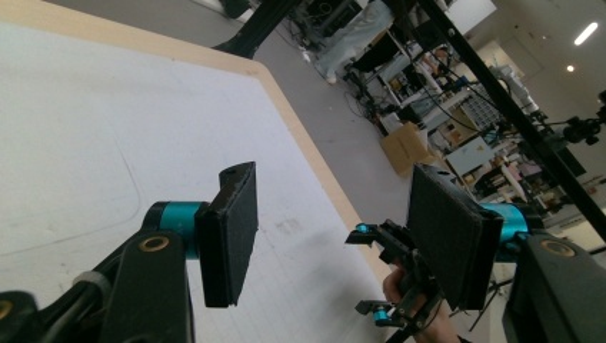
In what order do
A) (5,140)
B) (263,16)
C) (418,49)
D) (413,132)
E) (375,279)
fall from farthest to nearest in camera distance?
1. (418,49)
2. (413,132)
3. (263,16)
4. (375,279)
5. (5,140)

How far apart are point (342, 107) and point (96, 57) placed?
107.07 inches

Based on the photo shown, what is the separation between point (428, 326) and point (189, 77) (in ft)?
1.58

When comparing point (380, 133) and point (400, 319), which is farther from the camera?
point (380, 133)

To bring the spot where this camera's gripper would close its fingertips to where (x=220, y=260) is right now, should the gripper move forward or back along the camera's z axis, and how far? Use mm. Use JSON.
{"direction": "back", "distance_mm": 41}

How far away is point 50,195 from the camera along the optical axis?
0.807ft

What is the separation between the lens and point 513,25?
4.13 meters

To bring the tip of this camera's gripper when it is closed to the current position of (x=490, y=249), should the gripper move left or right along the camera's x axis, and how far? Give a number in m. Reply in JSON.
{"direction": "right", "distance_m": 0.033}

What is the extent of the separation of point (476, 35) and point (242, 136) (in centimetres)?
501.4

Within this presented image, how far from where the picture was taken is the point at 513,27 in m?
4.14

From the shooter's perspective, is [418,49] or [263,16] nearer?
[263,16]

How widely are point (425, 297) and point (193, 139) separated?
363mm

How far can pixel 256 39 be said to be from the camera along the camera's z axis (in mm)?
1369

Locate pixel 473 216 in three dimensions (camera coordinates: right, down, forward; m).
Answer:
(0.039, 0.010, 0.070)

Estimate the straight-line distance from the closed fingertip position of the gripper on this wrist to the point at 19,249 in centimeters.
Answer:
23.5

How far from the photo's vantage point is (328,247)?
1.575 feet

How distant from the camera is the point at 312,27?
10.896 feet

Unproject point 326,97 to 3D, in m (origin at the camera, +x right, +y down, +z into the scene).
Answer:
(0.211, -0.666, 2.802)

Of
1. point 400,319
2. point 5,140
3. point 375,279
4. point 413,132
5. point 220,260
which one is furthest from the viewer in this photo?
point 413,132

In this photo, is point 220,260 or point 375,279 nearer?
point 220,260

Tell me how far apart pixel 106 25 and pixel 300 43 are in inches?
117.00

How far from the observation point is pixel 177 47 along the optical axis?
18.95 inches

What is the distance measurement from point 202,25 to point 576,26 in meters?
4.53

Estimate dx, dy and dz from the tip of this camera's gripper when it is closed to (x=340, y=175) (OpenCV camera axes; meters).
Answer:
(0.254, 0.016, 2.057)

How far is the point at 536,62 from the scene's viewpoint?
159.42 inches

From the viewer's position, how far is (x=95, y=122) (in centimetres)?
30.9

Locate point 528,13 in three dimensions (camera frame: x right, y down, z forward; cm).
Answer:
(295.5, -207.8, 404.2)
